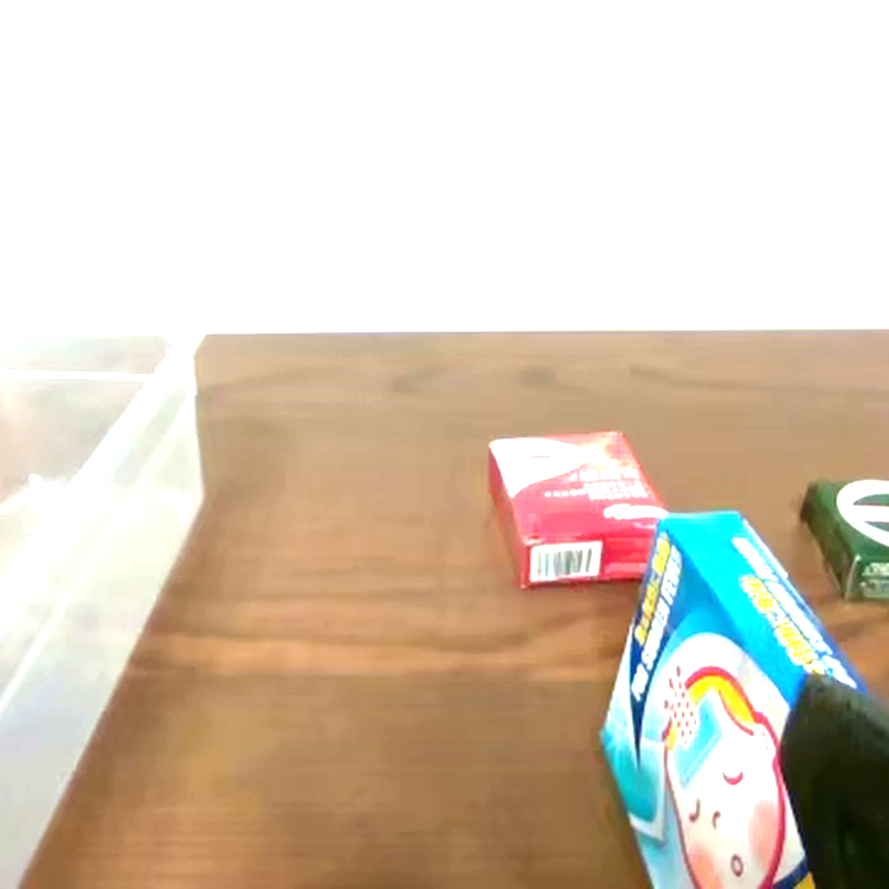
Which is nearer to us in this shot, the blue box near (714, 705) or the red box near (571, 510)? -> blue box
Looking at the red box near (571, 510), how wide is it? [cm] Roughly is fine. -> 7
